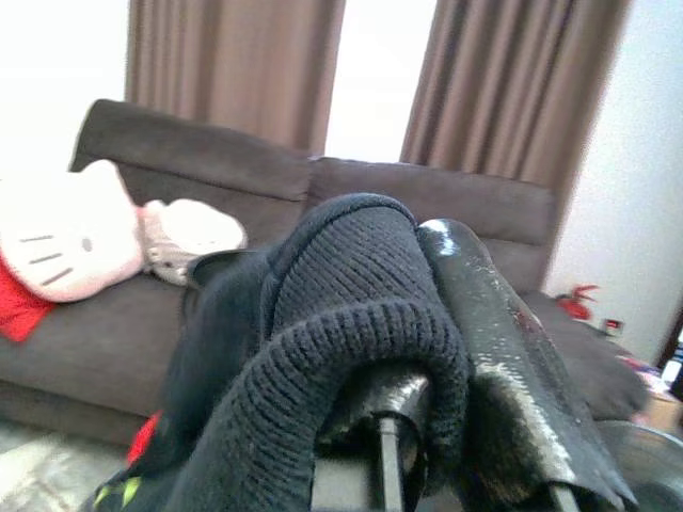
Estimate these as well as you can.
Prompt: what depth is the spot at [3, 320] at
(A) 62.4 centimetres
(B) 99.7 centimetres
Response: (B) 99.7 centimetres

Prompt: The spot at [70, 460] is less than 200 centimetres from camera, true?
(A) No
(B) Yes
Response: (B) Yes

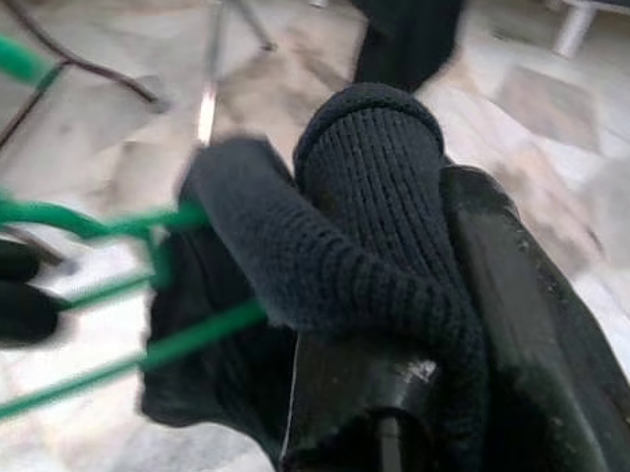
Prompt: what depth is the garment located at [359, 171] at
(A) 7.0 centimetres
(B) 1.7 centimetres
(C) 3.5 centimetres
(D) 13.9 centimetres
Response: (A) 7.0 centimetres

Prompt: The spot at [366, 197] is less than 10 centimetres from camera, true?
(A) No
(B) Yes
Response: (B) Yes

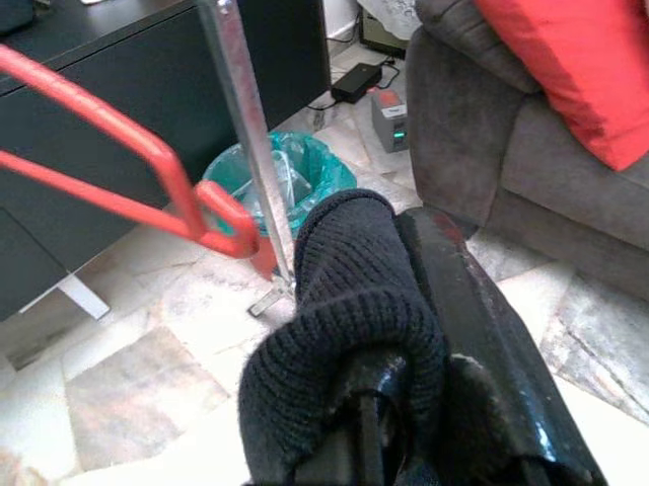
Prompt: what depth is the black knitted cloth located at [350, 305] at
(A) 6.2 centimetres
(B) 12.1 centimetres
Response: (A) 6.2 centimetres

Prompt: The spot at [416, 197] is less than 200 centimetres from camera, true?
(A) No
(B) Yes
Response: (B) Yes

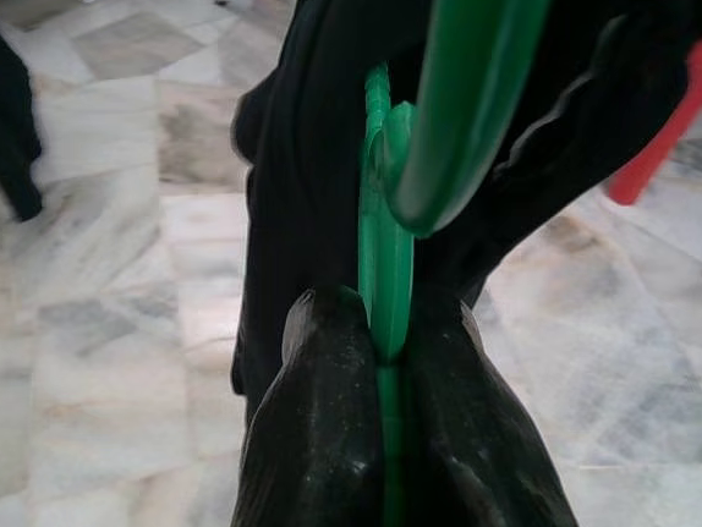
Prompt: what depth is the spot at [625, 509] at
(A) 81.8 centimetres
(B) 147.7 centimetres
Response: (A) 81.8 centimetres

Prompt: The spot at [378, 56] is less than 20 centimetres from camera, true?
(A) Yes
(B) No
Response: (A) Yes

